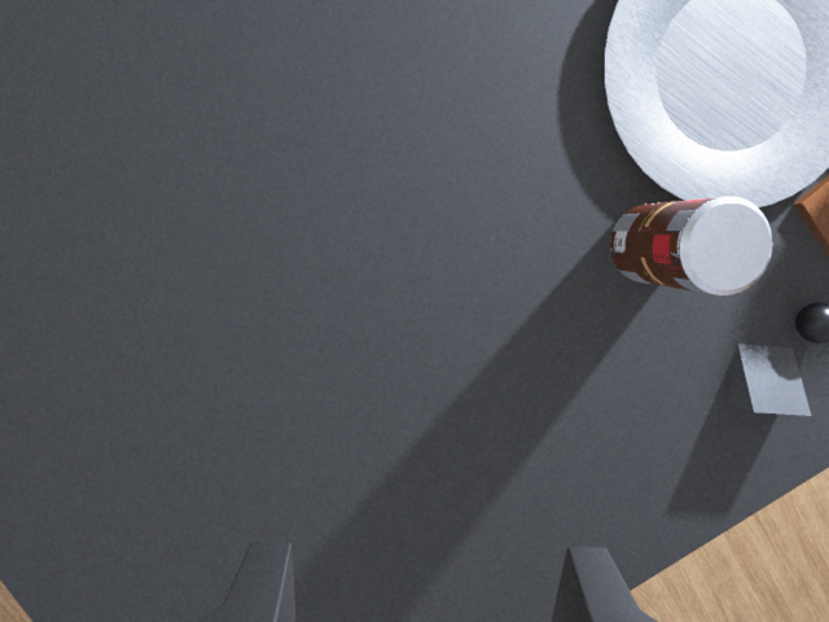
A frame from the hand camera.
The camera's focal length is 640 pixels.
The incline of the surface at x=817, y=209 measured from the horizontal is 0 degrees.
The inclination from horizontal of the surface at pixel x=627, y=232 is 90 degrees.
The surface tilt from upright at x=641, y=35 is 76 degrees.
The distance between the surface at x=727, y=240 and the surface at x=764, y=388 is 19 centimeters.
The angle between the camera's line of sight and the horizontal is 81 degrees.
